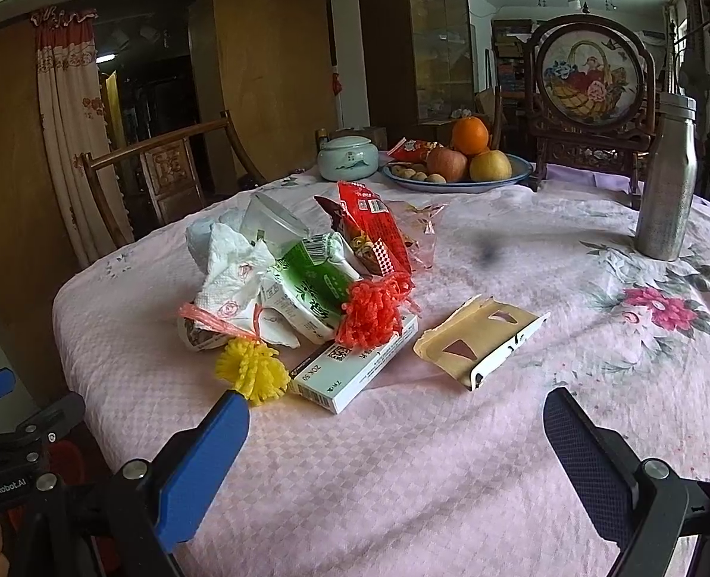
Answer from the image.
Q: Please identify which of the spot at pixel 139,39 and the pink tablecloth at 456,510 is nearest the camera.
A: The pink tablecloth at 456,510 is nearer the lens.
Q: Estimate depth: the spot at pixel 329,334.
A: Roughly 267 mm.
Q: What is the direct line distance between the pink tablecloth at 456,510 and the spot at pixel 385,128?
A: 2687 mm
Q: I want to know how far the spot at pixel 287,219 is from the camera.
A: Looks like 281 mm.
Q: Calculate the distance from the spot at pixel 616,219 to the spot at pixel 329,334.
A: Estimated: 480 mm.
